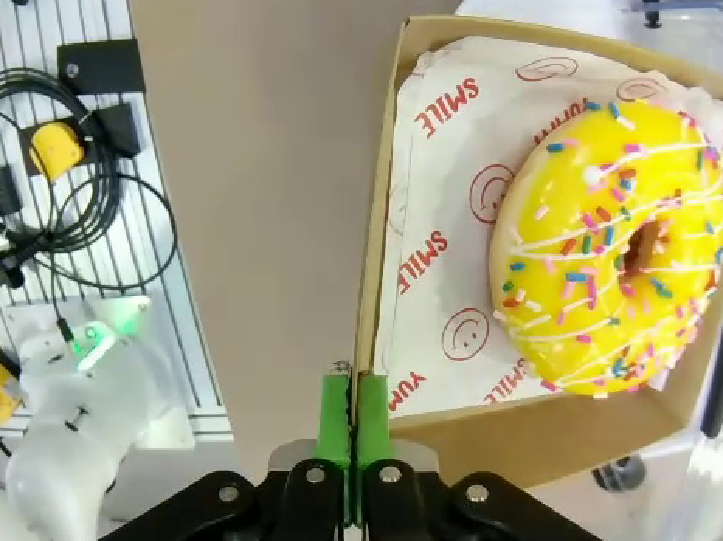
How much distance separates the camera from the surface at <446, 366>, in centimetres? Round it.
Around 20 centimetres.

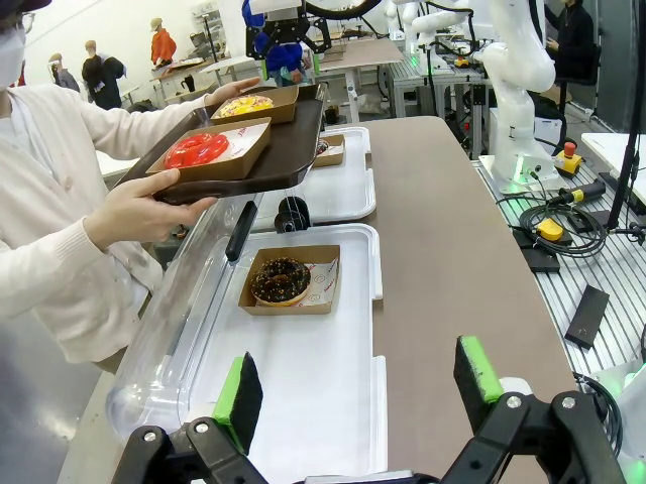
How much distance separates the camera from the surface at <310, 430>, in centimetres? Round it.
Around 39 centimetres.

